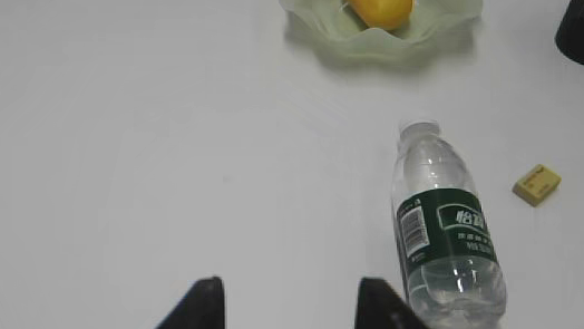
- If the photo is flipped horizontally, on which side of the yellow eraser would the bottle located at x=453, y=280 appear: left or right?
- Right.
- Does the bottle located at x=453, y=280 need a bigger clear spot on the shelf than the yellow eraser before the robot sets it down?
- Yes.
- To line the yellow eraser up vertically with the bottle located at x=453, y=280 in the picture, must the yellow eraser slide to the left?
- Yes.
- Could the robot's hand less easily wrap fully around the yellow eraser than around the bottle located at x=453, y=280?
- No.
